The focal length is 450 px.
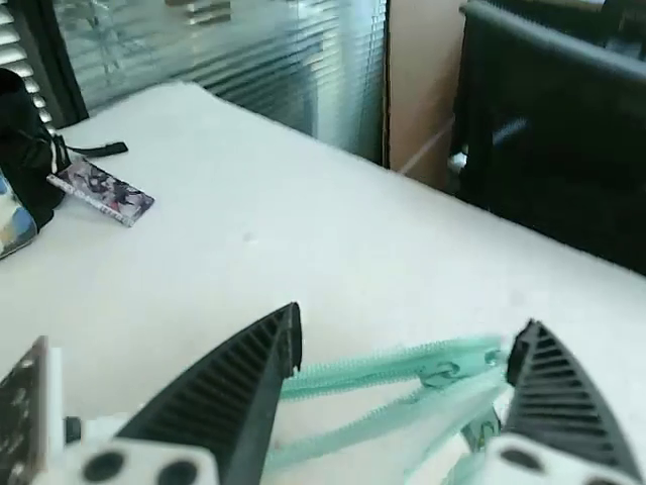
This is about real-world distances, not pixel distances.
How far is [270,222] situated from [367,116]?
34.15 inches

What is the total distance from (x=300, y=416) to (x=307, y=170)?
32.7 cm

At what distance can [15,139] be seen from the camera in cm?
44.6

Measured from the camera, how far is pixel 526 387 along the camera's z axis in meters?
0.096

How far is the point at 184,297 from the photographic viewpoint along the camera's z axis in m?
0.432

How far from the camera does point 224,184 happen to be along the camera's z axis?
0.560 meters

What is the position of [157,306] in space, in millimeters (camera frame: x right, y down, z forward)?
(-162, 59, 423)

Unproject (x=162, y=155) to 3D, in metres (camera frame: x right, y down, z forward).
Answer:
(-0.226, -0.116, 0.603)

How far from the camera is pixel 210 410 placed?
89 mm

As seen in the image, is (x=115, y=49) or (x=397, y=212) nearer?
(x=397, y=212)

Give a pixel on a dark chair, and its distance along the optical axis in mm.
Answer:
(545,122), 551 mm

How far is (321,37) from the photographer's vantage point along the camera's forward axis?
102.9 centimetres

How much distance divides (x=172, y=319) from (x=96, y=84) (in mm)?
474

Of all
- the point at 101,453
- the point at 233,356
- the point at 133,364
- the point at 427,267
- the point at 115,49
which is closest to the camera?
the point at 101,453

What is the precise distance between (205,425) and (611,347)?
1.343ft

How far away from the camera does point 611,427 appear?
0.270ft

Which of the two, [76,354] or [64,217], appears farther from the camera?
[64,217]

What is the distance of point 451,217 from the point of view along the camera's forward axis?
20.47 inches
